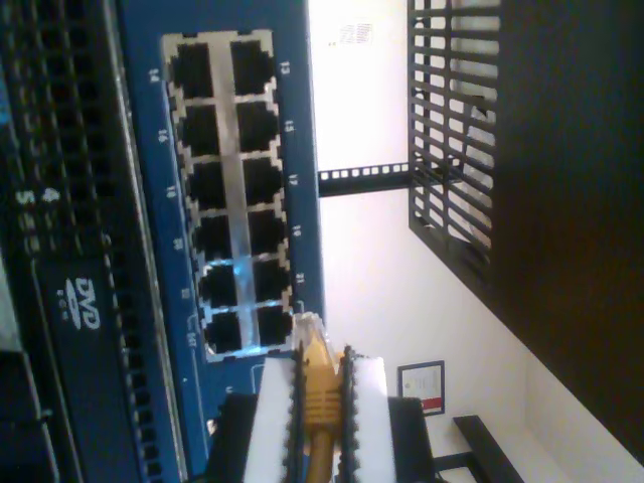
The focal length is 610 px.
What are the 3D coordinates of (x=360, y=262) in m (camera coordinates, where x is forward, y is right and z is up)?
(3.400, 0.174, -0.129)

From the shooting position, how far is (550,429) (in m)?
3.789

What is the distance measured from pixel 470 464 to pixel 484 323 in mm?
931

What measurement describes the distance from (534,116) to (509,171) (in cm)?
4.6

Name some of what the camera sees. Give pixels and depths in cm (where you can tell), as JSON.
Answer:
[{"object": "blue switch", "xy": [303, 171], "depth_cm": 16.0}, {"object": "port block", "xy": [229, 196], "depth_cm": 15.7}, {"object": "plug", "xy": [307, 326]}]

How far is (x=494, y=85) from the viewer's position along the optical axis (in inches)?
15.49

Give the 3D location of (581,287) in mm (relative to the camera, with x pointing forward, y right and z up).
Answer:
(320, 130, -25)

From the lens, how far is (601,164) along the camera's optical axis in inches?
11.44

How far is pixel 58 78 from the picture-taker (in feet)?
0.431

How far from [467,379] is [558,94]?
369.1 centimetres

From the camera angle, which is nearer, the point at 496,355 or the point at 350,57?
the point at 350,57

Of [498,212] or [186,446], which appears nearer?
[186,446]

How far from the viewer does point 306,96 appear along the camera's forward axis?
0.502 ft

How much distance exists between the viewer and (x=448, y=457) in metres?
3.936

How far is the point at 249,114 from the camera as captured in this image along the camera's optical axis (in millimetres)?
152

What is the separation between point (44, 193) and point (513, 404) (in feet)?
13.487

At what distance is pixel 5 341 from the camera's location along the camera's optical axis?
0.476 feet

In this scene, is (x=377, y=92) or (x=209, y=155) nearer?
(x=209, y=155)
